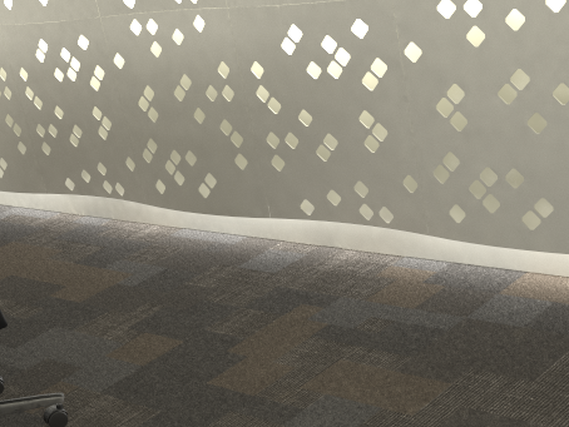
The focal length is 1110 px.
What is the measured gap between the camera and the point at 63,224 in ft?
13.7

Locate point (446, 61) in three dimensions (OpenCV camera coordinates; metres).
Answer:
(0.40, -0.38, 2.79)

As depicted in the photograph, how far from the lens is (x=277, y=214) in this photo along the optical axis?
11.2ft

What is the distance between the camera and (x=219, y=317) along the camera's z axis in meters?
3.03

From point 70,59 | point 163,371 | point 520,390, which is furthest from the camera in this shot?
point 70,59

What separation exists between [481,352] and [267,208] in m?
1.07

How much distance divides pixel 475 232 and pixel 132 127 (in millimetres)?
1354

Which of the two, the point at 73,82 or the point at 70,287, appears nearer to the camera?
the point at 70,287

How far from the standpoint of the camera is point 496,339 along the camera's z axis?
8.49 feet

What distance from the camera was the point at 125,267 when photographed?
3.58 meters

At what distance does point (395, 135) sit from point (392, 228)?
0.29 metres

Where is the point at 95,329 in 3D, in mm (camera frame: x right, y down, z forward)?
(-533, 330, 3122)

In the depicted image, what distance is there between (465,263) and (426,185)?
262 mm

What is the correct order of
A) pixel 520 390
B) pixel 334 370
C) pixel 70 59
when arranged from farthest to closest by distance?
pixel 70 59 → pixel 334 370 → pixel 520 390

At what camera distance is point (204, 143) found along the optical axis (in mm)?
3502

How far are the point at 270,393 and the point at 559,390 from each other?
2.13ft

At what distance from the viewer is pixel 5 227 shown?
14.1 feet

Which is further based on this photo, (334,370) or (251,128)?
(251,128)

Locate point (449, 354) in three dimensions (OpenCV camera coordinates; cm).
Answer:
(38, 33, 256)

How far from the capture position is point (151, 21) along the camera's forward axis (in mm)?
3585

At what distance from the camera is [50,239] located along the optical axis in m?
4.03

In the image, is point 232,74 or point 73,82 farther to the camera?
point 73,82

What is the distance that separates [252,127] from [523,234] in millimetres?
937
